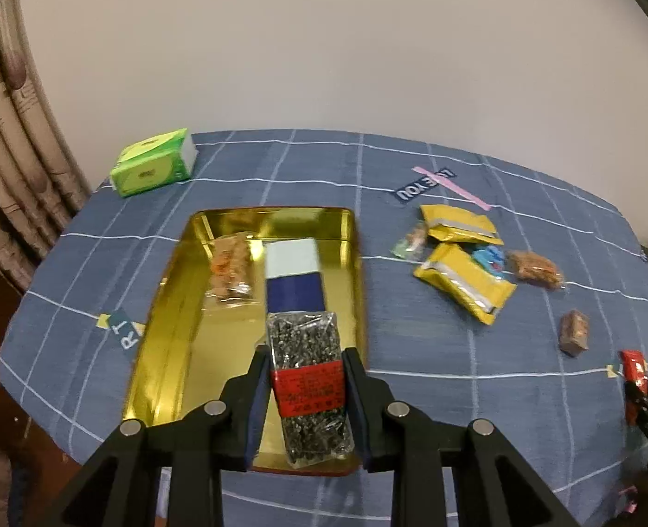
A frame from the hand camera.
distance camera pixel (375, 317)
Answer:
Looks like 10.4 in.
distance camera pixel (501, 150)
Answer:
Looks like 18.0 in.
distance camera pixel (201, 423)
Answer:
Looks like 2.5 in.
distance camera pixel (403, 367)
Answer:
Looks like 9.1 in.
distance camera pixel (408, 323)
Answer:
Looks like 10.2 in.
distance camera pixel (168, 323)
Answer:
Looks like 9.1 in.
